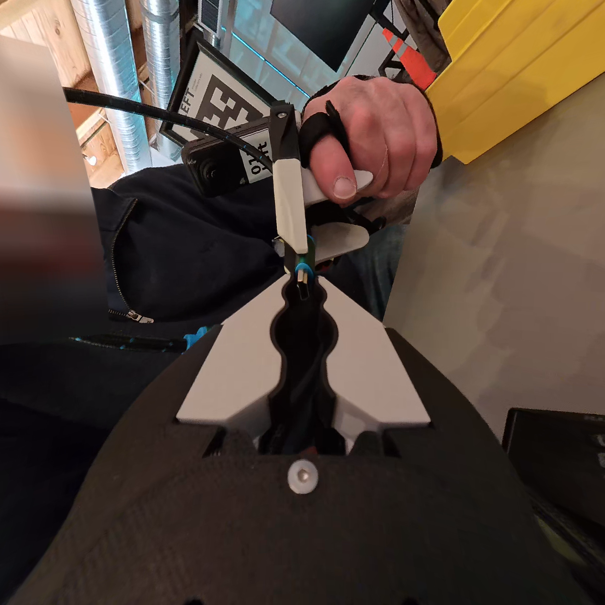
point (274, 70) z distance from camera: 184.2 inches
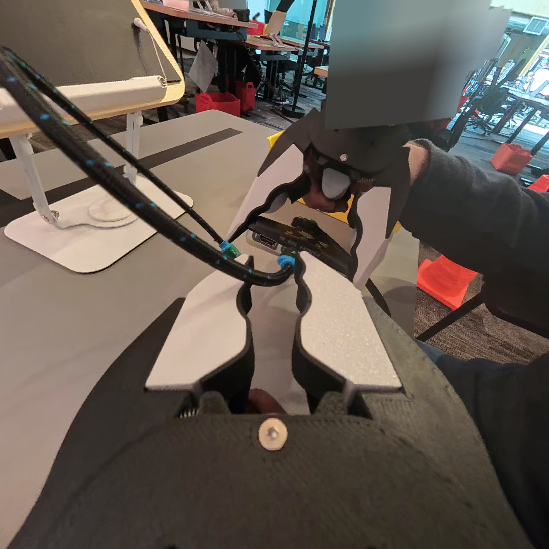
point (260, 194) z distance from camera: 8.0 inches
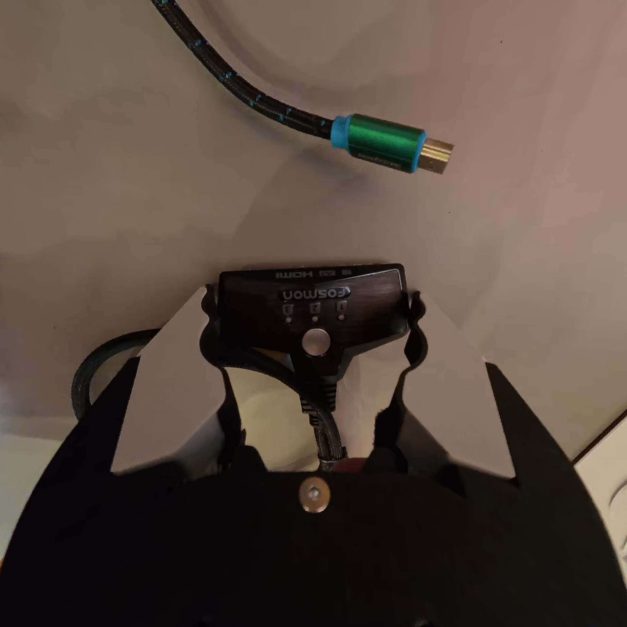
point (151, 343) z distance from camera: 3.6 inches
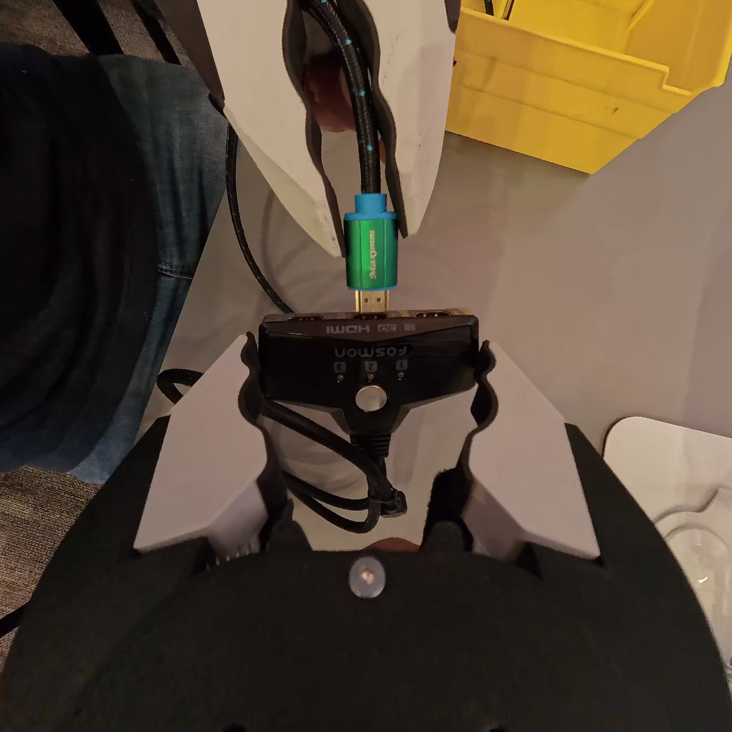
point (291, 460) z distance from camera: 10.7 inches
